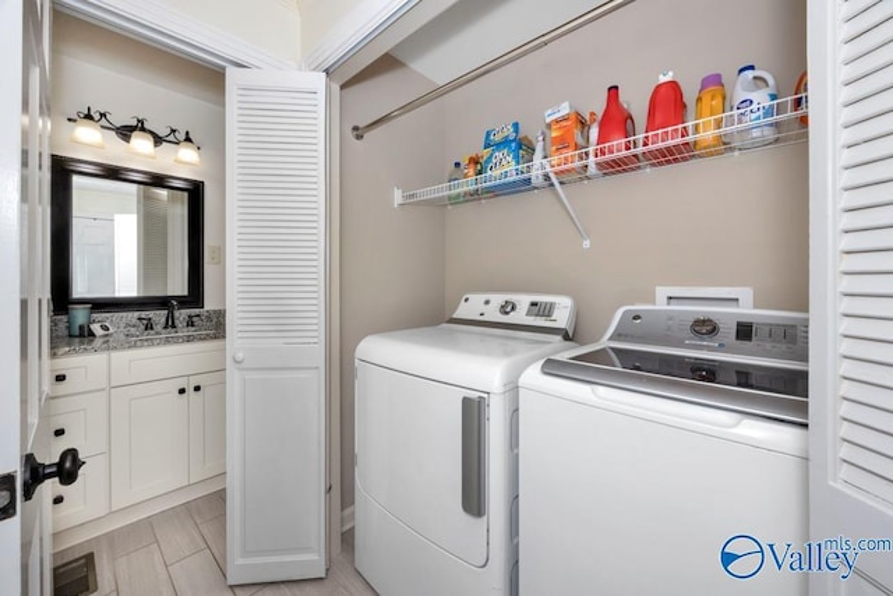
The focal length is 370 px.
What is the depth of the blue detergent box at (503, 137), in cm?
182.8
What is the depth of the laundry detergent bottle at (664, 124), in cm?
132.1
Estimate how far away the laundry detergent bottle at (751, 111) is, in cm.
114.6
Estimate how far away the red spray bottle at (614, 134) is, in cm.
144.5
